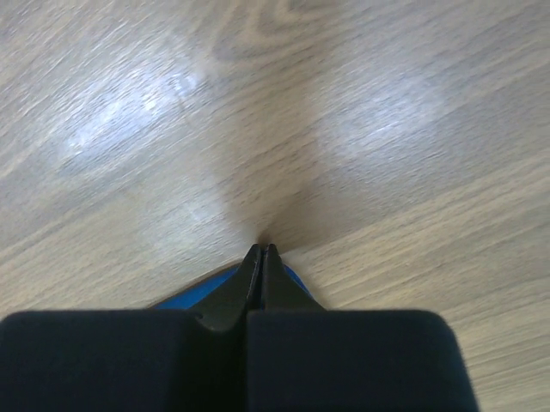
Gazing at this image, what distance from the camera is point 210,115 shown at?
0.12 meters

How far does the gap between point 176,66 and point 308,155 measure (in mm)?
56

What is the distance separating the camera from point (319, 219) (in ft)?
0.47

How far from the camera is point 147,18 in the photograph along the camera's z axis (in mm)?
107

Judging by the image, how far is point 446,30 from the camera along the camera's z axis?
0.11 meters

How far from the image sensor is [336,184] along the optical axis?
0.443 feet

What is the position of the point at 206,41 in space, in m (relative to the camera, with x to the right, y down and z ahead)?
(-0.023, -0.055, 0.110)

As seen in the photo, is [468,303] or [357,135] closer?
[357,135]

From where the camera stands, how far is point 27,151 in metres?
0.13

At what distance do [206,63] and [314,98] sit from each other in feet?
0.13

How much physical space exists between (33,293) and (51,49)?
0.12 meters

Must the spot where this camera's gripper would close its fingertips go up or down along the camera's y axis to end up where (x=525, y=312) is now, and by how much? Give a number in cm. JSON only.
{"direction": "down", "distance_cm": 3.4}

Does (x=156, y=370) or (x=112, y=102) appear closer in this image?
(x=156, y=370)

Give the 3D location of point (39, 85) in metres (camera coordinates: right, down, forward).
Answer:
(-0.084, -0.043, 0.118)

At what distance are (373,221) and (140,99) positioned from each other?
103 millimetres

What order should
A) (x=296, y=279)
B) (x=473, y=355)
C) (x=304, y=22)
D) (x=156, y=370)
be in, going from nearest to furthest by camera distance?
1. (x=156, y=370)
2. (x=304, y=22)
3. (x=296, y=279)
4. (x=473, y=355)

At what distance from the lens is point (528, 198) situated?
0.14 meters

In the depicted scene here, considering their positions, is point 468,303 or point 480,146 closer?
point 480,146

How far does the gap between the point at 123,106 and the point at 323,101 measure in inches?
2.84

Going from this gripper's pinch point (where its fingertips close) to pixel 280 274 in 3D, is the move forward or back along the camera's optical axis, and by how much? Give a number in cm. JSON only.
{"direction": "back", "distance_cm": 4.1}

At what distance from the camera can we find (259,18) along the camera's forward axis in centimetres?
10.6

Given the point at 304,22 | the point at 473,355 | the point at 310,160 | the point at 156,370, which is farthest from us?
the point at 473,355

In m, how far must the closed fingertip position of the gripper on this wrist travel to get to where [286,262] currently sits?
0.01

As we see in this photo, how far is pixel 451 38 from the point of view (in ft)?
0.35

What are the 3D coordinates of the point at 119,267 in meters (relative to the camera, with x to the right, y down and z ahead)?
(-0.075, 0.028, 0.158)

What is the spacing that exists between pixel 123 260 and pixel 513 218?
0.569 feet

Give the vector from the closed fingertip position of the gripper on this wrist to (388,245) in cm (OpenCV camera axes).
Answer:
(5.5, -0.3, 0.0)
